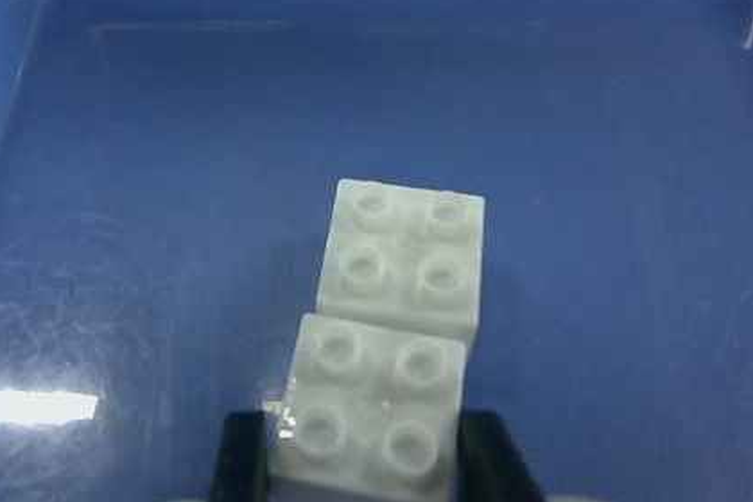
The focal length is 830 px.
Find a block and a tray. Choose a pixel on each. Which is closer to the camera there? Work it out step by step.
Block: at (364, 429), depth ≈ 15.1 cm
Tray: at (42, 264), depth ≈ 19.7 cm
Comparison: 15.1 < 19.7
Closer to the camera: block
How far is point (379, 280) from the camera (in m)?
0.168
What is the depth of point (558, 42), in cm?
24.1
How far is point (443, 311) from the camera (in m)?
0.166
